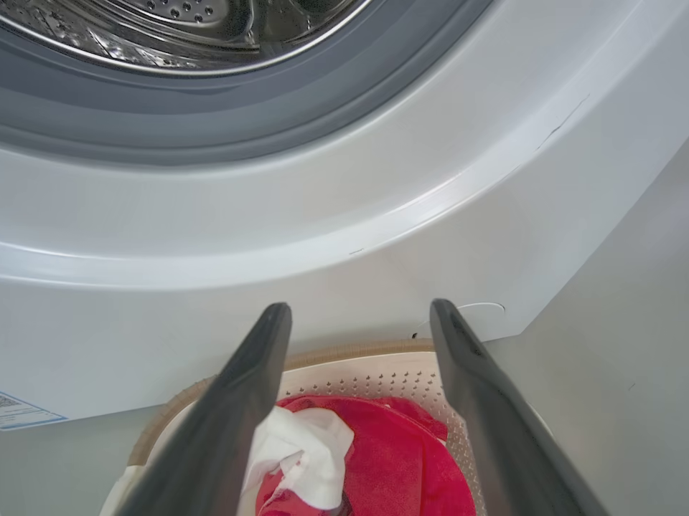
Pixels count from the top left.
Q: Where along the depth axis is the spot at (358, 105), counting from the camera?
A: About 199mm
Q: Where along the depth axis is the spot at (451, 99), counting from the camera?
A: About 186mm
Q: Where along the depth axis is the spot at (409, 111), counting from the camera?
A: About 195mm
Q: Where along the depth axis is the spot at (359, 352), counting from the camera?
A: About 318mm
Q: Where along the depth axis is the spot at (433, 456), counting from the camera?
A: About 295mm
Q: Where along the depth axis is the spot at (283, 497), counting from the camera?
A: About 251mm
